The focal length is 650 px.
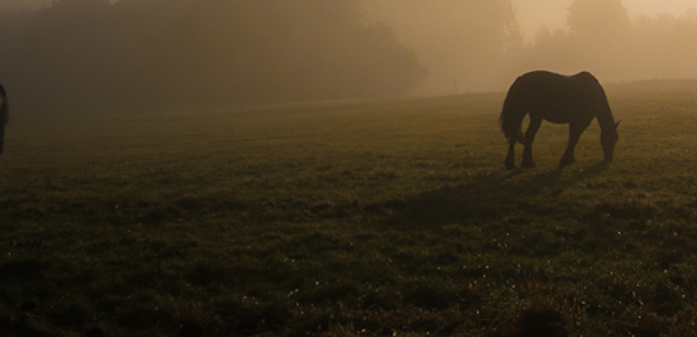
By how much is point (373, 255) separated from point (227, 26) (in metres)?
48.6

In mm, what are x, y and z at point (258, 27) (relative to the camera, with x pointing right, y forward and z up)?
(-6869, 55173, 11490)

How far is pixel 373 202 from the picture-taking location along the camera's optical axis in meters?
11.8

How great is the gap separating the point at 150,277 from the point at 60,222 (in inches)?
153

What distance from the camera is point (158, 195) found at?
1336 cm

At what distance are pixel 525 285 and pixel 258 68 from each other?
50.1 meters

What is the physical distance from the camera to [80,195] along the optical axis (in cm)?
1400

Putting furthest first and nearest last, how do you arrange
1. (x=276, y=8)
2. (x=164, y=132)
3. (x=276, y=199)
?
(x=276, y=8) → (x=164, y=132) → (x=276, y=199)

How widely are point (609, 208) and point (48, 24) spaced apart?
65.5m

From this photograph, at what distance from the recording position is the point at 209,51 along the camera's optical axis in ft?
180

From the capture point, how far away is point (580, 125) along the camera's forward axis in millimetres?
14671

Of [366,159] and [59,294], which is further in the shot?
[366,159]

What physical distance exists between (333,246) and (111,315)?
9.27 ft

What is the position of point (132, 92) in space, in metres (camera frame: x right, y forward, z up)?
(-17.44, 61.25, 6.80)

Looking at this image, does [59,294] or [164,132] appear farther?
[164,132]

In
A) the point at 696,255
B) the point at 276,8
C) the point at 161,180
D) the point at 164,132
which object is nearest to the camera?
the point at 696,255

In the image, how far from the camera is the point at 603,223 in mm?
9456

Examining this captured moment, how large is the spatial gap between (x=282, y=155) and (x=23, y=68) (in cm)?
5421

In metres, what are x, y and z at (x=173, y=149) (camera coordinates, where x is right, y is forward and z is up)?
(-5.36, 23.26, 0.75)

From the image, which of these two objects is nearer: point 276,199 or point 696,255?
point 696,255

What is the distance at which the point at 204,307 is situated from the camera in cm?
734

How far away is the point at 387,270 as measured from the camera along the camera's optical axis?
317 inches

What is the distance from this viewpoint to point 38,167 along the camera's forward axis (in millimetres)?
19936
